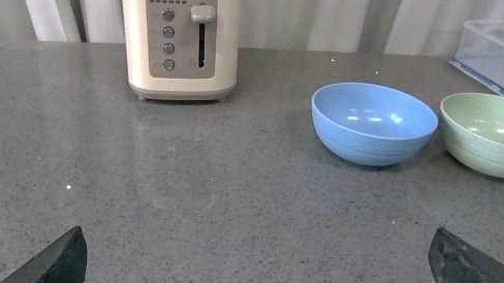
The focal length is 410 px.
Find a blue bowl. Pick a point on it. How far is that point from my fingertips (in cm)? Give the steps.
Where the fingertips would meet: at (251, 242), depth ≈ 10.2 cm
Blue bowl: at (373, 124), depth ≈ 50.8 cm
Forward = object depth − fingertip depth = 50.8 − 10.2 = 40.6 cm
Right of the fingertips ≈ 18.6 cm
Down from the fingertips ≈ -6.0 cm
Total distance = √(forward² + right² + down²) = √(40.6² + 18.6² + (-6.0)²) = 45.1 cm
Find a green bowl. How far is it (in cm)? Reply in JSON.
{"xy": [482, 145], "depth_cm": 41.8}
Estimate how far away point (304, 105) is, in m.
0.587
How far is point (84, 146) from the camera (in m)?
0.480
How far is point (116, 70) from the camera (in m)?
0.683
